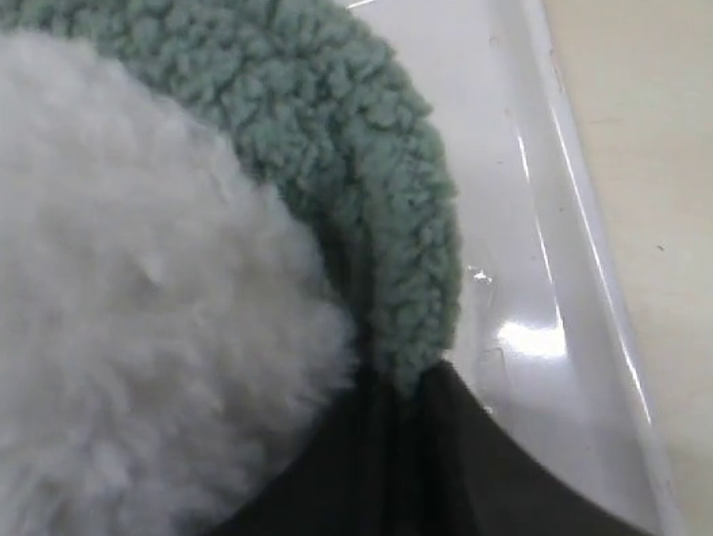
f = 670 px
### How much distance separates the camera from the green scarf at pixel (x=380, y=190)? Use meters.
Its depth is about 0.101m.

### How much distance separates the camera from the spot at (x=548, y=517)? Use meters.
Its depth is about 0.067m.

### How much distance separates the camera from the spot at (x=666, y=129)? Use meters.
Its depth is about 0.230m.

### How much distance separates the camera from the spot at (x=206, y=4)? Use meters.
Its depth is about 0.103m.

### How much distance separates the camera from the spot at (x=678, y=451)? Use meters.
Its depth is about 0.222m.

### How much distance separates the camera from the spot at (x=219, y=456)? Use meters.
Its depth is about 0.091m.

